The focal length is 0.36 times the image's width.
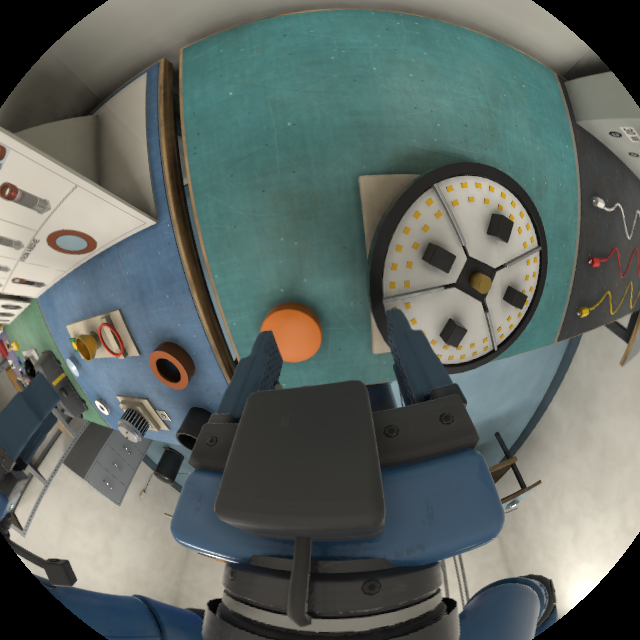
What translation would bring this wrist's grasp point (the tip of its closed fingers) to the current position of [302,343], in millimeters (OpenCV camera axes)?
(-24, 10, 54)

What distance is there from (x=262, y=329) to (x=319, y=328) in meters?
0.05

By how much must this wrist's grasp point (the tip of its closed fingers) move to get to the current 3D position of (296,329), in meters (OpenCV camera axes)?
(-0.029, -0.003, 0.047)

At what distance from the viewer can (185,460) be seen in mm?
2004

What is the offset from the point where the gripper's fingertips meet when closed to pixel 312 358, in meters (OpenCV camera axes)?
(-0.016, 0.029, 0.085)

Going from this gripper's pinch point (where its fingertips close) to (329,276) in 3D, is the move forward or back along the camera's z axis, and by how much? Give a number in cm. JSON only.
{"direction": "forward", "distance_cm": 4.4}

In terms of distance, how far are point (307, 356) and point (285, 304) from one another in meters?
0.05

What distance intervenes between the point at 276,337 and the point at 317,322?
0.132ft

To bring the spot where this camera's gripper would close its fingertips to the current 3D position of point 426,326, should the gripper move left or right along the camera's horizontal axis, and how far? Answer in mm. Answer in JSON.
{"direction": "right", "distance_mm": 78}

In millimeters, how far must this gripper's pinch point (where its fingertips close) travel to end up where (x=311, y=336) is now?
54

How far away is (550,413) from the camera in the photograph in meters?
1.36

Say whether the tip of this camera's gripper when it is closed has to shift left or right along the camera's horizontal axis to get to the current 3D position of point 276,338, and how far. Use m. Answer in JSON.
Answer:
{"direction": "left", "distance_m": 0.048}

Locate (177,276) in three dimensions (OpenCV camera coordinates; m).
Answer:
(-0.145, -0.044, 0.202)

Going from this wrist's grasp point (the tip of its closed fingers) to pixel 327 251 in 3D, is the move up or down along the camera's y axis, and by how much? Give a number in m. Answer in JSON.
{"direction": "up", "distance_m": 0.070}

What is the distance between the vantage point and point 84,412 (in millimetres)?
370

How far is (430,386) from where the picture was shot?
83 millimetres

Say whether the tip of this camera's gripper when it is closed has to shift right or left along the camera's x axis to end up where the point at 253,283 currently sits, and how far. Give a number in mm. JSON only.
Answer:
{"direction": "left", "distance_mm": 69}

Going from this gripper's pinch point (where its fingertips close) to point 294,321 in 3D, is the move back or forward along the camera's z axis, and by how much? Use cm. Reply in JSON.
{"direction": "forward", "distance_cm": 4.5}

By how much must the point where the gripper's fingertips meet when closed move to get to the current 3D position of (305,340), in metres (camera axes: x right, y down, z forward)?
(-0.021, 0.007, 0.053)

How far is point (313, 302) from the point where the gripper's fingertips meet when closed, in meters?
0.06
